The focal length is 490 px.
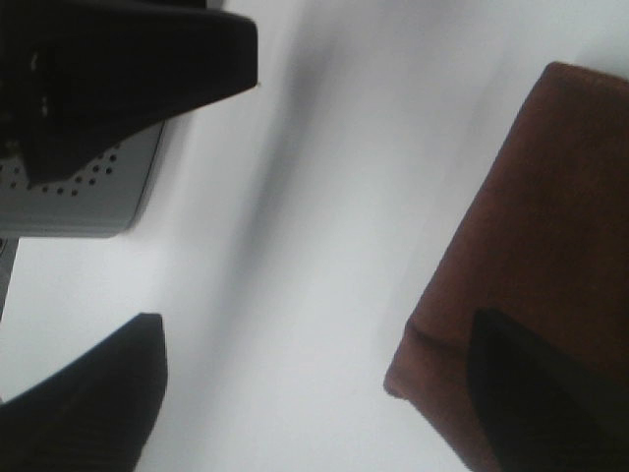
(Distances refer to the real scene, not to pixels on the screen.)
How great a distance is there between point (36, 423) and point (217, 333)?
232mm

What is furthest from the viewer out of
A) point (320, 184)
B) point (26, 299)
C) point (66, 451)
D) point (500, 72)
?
point (26, 299)

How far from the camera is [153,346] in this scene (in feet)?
0.362

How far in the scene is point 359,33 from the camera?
25.0 cm

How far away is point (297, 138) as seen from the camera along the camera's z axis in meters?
0.269

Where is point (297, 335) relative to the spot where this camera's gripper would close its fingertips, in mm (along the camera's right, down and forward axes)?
(-9, 30, 137)

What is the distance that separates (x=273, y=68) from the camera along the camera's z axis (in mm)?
287

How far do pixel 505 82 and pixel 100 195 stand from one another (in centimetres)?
26.6

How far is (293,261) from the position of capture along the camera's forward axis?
0.264 meters

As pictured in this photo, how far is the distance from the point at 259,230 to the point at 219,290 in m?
0.050

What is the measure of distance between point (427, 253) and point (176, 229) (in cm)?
19.0

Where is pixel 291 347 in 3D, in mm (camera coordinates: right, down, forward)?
(-12, 68, 259)

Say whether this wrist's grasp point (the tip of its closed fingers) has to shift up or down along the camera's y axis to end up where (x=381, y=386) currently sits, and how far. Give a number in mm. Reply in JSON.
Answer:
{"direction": "down", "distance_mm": 45}

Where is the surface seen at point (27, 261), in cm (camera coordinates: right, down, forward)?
(-29.5, 4.3, 50.9)

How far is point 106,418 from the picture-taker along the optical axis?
0.293 ft

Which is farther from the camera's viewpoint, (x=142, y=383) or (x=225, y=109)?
(x=225, y=109)

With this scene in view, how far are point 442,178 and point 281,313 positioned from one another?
0.371 ft

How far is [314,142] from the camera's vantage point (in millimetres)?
262

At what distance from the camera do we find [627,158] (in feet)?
0.499

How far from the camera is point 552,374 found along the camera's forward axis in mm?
87

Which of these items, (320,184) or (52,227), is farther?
(52,227)

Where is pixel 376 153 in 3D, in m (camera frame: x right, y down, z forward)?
(0.030, -0.031, 0.235)

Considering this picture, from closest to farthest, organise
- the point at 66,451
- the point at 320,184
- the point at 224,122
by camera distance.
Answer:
the point at 66,451, the point at 320,184, the point at 224,122

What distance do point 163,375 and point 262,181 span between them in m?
0.177

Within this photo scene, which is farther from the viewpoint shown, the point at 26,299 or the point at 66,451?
the point at 26,299

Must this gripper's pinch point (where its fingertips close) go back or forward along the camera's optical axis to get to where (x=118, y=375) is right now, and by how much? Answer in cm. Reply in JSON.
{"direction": "back", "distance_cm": 2.7}

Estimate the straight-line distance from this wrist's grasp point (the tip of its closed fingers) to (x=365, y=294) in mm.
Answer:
116
